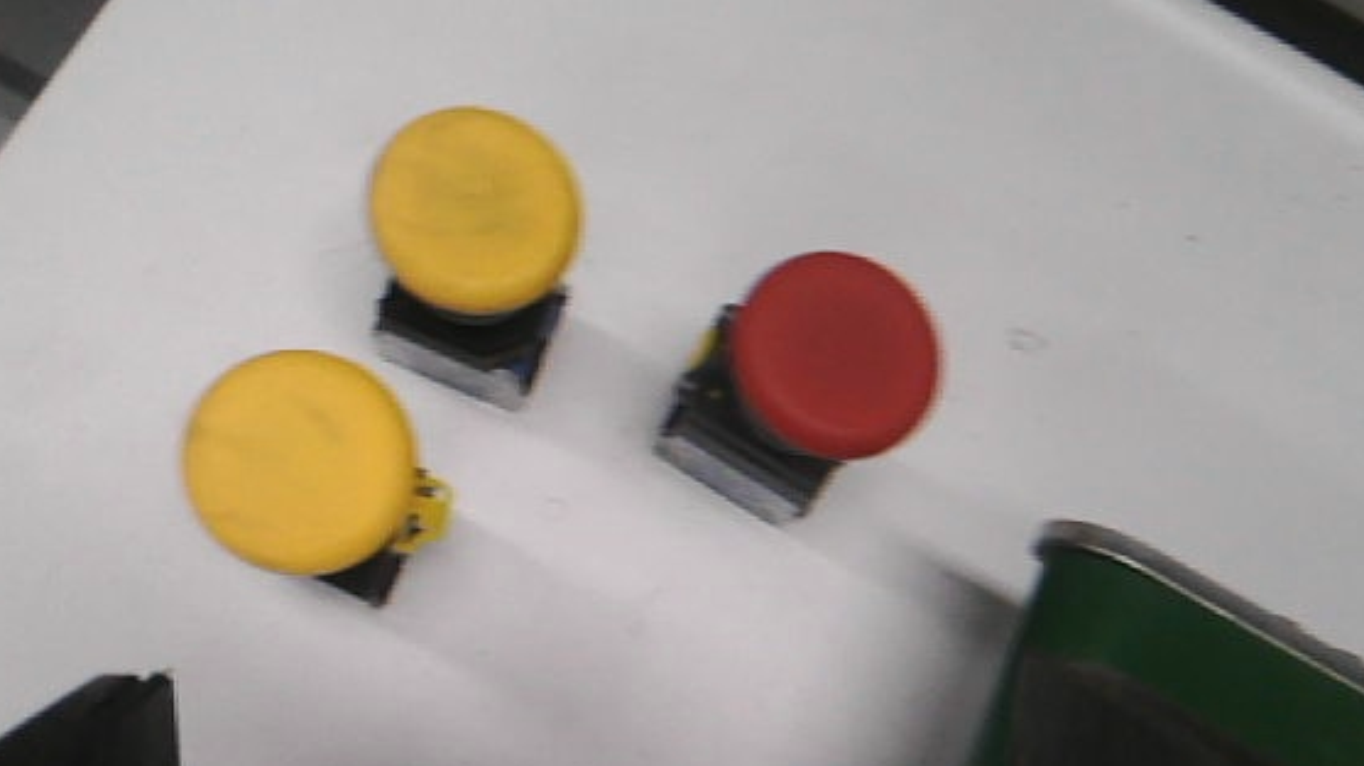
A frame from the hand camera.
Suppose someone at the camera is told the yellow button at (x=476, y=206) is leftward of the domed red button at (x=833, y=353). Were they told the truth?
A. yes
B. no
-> A. yes
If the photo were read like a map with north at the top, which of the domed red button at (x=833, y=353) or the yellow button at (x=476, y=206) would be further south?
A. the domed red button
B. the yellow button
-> A. the domed red button
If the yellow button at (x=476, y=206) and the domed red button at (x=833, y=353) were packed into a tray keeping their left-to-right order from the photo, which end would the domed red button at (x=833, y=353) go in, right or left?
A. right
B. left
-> A. right
